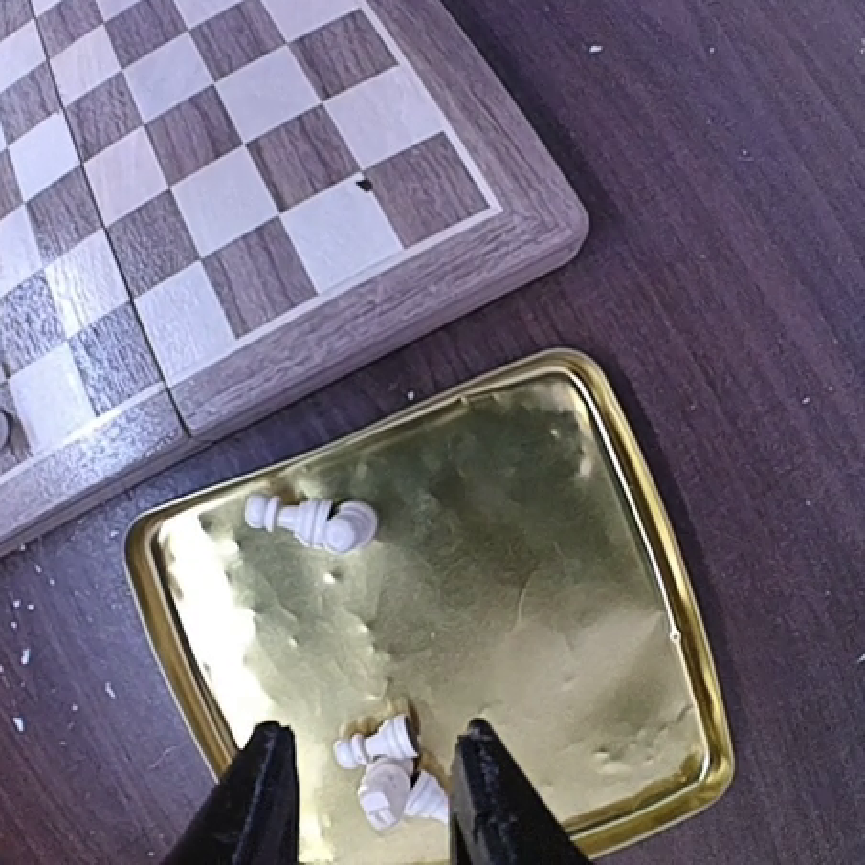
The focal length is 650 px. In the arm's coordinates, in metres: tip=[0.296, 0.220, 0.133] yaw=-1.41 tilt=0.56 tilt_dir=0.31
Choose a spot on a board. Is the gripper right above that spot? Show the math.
Board: pixel (247, 167)
Going straight down, the gripper lands at: (406, 612)
Offset right in the picture ≈ -0.047 m
Offset up in the picture ≈ 0.147 m
Picture right, in the arm's axes = (cos(yaw), sin(yaw)) = (cos(-1.41), sin(-1.41)) = (0.160, -0.987)
Picture up, in the arm's axes = (-sin(yaw), cos(yaw)) = (0.987, 0.160)
Move = offset right × picture right + offset up × picture up = -0.047 × (0.160, -0.987) + 0.147 × (0.987, 0.160) = (0.138, 0.070) m
Goal = tip + move = (0.296, 0.220) + (0.138, 0.070) = (0.434, 0.290) m
Length of the move = √(0.138² + 0.070²) = 0.155 m
Lined up (within 0.02 m)? 0.155 ≥ 0.02, so no
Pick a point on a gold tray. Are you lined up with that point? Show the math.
Gold tray: pixel (519, 592)
Going straight down, the gripper lands at: (406, 612)
Offset right in the picture ≈ 0.037 m
Offset up in the picture ≈ 0.005 m
Picture right, in the arm's axes = (cos(yaw), sin(yaw)) = (cos(-1.41), sin(-1.41)) = (0.160, -0.987)
Picture up, in the arm's axes = (-sin(yaw), cos(yaw)) = (0.987, 0.160)
Move = offset right × picture right + offset up × picture up = 0.037 × (0.160, -0.987) + 0.005 × (0.987, 0.160) = (0.011, -0.036) m
Goal = tip + move = (0.296, 0.220) + (0.011, -0.036) = (0.307, 0.184) m
Length of the move = √(0.011² + (-0.036)²) = 0.038 m
Lined up (within 0.02 m)? 0.038 ≥ 0.02, so no
